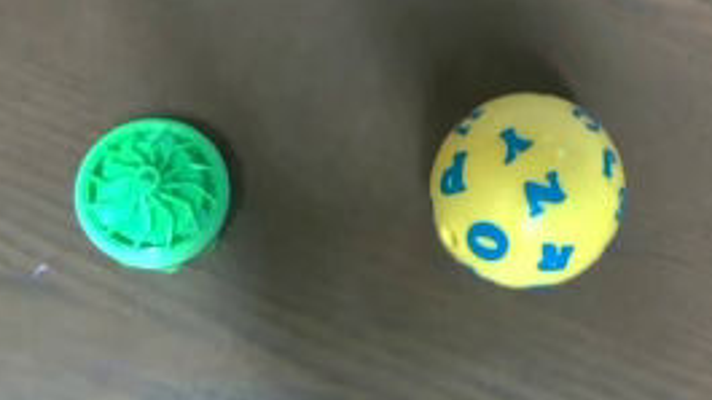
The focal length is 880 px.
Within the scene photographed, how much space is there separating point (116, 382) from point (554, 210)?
0.160 meters

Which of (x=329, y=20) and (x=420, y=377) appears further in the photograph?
(x=329, y=20)

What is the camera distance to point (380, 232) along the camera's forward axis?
1.067 ft

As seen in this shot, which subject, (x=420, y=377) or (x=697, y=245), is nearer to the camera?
(x=420, y=377)

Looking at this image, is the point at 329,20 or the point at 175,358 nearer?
the point at 175,358

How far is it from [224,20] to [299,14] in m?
0.029

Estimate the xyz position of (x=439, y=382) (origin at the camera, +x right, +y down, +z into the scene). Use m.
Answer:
(0.030, 0.066, 0.314)

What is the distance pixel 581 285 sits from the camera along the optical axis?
1.076 ft

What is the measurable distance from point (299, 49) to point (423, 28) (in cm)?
5.0

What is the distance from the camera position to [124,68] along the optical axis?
1.084 ft

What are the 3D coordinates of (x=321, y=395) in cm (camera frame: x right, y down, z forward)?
(-1.2, 6.9, 30.9)

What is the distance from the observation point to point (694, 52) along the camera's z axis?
35.6cm

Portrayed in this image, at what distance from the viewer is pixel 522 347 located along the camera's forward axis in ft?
1.050

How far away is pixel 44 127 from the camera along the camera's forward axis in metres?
0.322

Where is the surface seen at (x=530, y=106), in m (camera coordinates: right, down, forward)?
(0.056, -0.030, 0.280)

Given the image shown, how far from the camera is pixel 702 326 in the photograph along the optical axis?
1.080ft

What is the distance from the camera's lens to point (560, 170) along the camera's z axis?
0.880 feet

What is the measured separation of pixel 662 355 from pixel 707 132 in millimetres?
92

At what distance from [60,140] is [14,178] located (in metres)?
0.021

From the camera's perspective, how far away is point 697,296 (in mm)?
331
